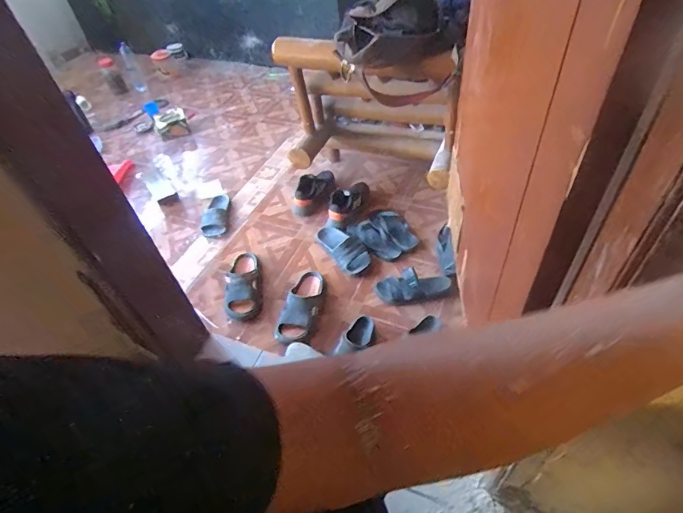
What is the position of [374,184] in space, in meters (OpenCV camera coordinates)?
(0.169, -0.374, 2.125)

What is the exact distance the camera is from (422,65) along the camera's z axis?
4.738 ft

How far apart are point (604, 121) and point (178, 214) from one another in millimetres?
1925

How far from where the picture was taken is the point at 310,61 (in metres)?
1.55

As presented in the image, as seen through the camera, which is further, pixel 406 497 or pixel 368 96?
pixel 368 96

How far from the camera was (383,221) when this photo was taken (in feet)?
5.77

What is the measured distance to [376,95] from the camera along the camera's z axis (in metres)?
1.65

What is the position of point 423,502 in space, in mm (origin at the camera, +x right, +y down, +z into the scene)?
(173, 520, 879)

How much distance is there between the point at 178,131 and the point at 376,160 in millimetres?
1298

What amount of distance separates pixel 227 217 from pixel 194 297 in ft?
1.48

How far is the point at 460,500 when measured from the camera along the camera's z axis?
0.86 meters

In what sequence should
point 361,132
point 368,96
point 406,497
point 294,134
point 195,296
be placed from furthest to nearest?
point 294,134, point 361,132, point 368,96, point 195,296, point 406,497

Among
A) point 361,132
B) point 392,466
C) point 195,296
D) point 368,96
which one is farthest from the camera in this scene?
point 361,132

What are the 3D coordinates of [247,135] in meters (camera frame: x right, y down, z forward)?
(-0.598, -0.765, 2.597)

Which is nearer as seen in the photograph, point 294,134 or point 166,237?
point 166,237

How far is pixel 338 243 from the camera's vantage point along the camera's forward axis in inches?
63.45

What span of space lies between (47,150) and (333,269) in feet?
3.65

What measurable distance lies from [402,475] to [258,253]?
153.2 cm

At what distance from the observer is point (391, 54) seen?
1.35 metres

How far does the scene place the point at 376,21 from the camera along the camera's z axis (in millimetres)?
1338

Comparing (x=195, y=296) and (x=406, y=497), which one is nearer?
(x=406, y=497)

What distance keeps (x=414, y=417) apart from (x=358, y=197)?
5.063ft

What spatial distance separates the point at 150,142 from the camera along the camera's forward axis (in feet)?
8.29
